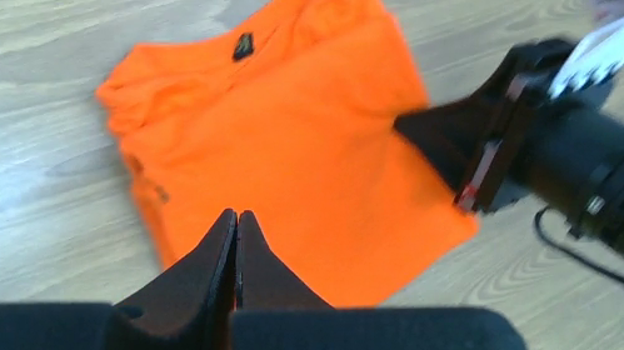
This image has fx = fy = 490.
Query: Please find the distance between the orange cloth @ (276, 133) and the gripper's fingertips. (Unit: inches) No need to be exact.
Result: Roughly 8 inches.
